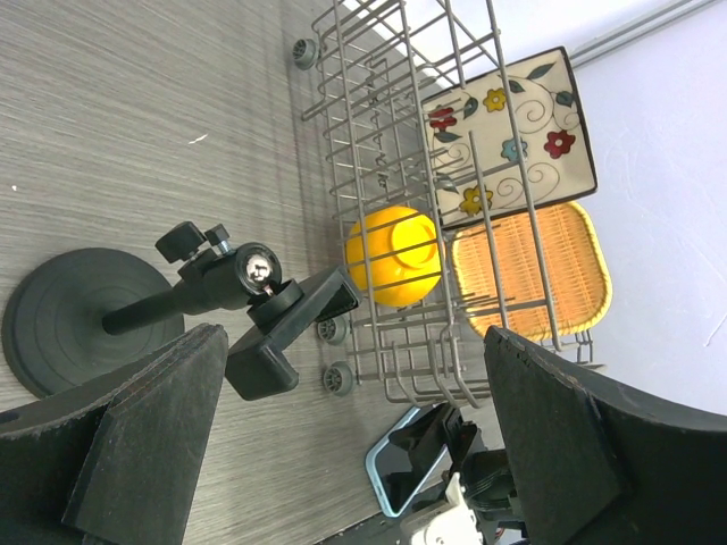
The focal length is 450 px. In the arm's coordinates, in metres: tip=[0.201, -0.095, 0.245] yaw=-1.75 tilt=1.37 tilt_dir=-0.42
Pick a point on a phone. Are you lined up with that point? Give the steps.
Phone: at (394, 483)
Where the gripper would land if it went straight down: (266, 348)
Error right in the image ≈ 0.328 m
Error up in the image ≈ -0.070 m
Image right, in the arm's axes = (cos(yaw), sin(yaw)) = (cos(-1.75), sin(-1.75)) = (-0.178, -0.984)
Image up, in the arm's axes = (-sin(yaw), cos(yaw)) = (0.984, -0.178)
Move = error right × image right + error up × image up = 0.328 × (-0.178, -0.984) + (-0.070) × (0.984, -0.178) = (-0.127, -0.310) m
Target = tip + move = (0.201, -0.095) + (-0.127, -0.310) = (0.074, -0.405) m
Length of the move = √((-0.127)² + (-0.310)²) = 0.335 m
Lined up (within 0.02 m)? 0.335 ≥ 0.02, so no
